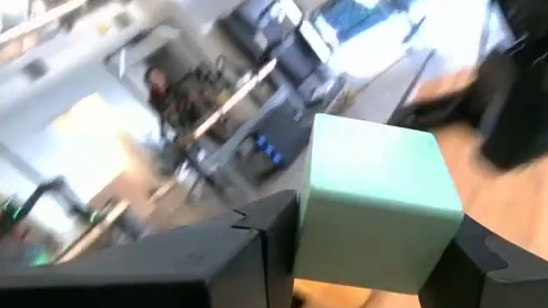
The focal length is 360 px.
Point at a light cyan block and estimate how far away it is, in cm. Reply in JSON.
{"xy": [382, 214], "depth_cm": 7.2}
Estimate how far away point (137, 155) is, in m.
3.952
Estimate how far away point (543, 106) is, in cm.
11.5
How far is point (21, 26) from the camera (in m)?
3.453
